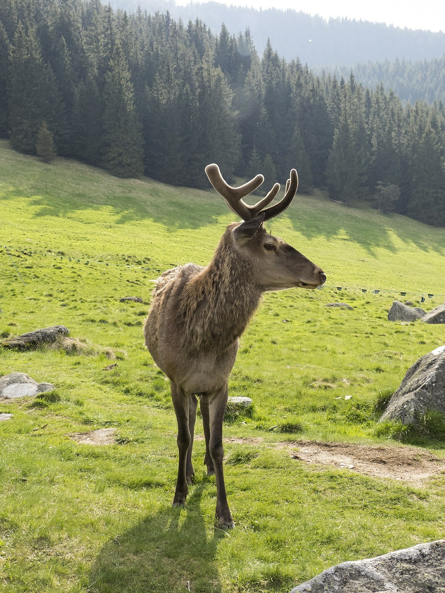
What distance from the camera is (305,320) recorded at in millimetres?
22703

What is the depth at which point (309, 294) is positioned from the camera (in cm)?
3081

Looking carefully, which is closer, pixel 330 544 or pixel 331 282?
pixel 330 544

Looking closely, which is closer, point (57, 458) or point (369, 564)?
point (369, 564)

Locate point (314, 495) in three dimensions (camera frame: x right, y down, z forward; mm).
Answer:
(1276, 2770, 6676)

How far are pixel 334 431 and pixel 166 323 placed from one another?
5.25 meters

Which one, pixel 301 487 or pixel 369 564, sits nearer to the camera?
pixel 369 564

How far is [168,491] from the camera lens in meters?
7.02

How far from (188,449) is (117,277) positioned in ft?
70.8

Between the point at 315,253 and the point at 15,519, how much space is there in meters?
44.9

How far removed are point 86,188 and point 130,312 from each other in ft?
131

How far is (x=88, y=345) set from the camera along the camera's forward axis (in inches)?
600

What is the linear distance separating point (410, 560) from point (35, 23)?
88.7m

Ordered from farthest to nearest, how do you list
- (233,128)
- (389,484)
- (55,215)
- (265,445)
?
(233,128) > (55,215) > (265,445) > (389,484)

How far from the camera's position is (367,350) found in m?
17.2

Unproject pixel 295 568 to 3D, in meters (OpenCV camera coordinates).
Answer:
(0.76, 2.81, 4.95)

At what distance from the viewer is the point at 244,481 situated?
23.6ft

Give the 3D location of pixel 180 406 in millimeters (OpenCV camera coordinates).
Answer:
(-587, 1541, 6703)

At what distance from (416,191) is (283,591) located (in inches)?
3260

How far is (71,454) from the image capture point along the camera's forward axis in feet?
26.0

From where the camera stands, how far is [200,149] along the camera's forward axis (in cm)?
7181

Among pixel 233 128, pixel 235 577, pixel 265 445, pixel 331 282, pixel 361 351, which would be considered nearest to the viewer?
pixel 235 577

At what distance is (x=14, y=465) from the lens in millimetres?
7039
